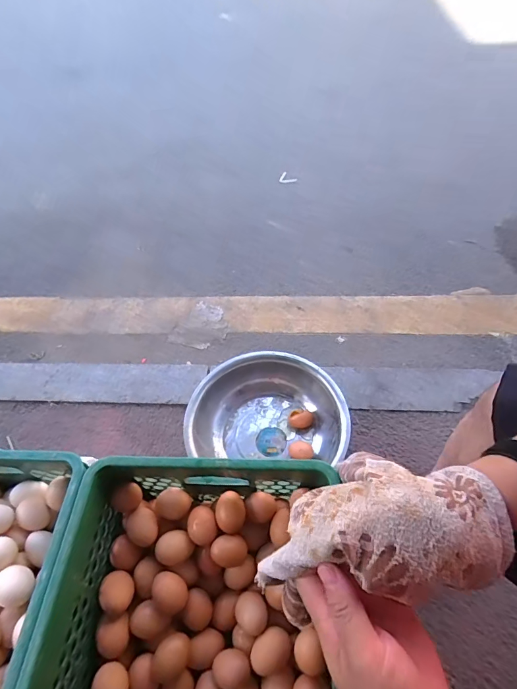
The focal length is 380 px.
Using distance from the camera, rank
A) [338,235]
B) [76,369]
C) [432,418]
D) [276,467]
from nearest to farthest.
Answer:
1. [276,467]
2. [432,418]
3. [76,369]
4. [338,235]

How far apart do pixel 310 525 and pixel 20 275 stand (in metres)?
1.396

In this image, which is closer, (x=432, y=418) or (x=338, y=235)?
(x=432, y=418)

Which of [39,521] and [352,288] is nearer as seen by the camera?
[39,521]

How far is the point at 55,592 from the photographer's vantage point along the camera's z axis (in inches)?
15.96

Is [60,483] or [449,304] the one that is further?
[449,304]

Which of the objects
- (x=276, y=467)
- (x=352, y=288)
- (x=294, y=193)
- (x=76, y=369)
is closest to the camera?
(x=276, y=467)

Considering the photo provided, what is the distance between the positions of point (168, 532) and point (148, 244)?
3.445 ft

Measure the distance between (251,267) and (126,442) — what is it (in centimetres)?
68.3

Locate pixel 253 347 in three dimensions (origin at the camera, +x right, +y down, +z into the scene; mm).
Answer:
(-14, 8, 1051)

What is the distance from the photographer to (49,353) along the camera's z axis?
108.2 cm

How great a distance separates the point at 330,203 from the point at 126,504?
1.326 metres

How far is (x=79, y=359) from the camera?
1.066 metres

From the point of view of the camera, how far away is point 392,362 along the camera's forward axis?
0.973 meters

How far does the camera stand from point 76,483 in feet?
1.539

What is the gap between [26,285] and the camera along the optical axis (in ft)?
4.209

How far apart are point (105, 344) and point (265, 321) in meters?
0.471

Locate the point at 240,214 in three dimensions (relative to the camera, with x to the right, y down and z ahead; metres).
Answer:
(-0.066, -0.482, 1.408)

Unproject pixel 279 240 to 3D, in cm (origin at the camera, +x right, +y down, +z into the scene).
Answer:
(7.3, -36.1, 131.0)

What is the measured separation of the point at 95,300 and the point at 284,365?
2.269 ft

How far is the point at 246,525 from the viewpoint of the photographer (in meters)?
0.517

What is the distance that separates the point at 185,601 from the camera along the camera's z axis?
470 millimetres

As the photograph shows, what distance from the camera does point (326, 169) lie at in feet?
5.007
